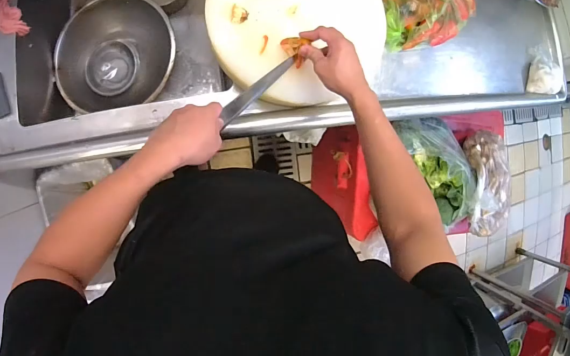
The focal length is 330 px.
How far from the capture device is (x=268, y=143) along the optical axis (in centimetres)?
152.7

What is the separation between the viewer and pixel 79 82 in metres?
0.823

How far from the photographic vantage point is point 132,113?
0.625 metres

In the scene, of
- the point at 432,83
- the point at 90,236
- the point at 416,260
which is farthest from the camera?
the point at 432,83

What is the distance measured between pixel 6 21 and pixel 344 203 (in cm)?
110.5

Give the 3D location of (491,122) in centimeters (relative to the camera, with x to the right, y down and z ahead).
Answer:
(79.2, -19.8, 107.4)

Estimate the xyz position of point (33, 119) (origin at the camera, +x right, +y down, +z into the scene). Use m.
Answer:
(-0.695, -0.159, 0.719)

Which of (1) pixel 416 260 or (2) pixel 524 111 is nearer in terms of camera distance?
(1) pixel 416 260

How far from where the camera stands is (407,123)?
3.034 ft

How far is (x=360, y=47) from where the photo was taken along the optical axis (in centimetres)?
62.4

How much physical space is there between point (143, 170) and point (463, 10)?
76.9 centimetres

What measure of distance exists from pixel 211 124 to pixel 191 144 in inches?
1.83

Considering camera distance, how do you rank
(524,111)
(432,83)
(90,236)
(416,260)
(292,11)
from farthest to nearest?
(524,111) → (432,83) → (292,11) → (416,260) → (90,236)

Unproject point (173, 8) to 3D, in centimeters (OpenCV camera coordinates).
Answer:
(-32.9, -51.8, 87.8)

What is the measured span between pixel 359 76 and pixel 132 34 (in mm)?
741

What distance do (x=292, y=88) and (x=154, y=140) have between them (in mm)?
310

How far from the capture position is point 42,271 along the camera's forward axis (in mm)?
285

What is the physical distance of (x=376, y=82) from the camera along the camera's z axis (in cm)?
70.5

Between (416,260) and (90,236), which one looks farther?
(416,260)

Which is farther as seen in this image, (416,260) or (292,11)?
(292,11)

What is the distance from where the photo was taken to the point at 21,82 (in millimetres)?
664

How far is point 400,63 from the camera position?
2.397 feet

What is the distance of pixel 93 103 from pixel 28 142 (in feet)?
1.141
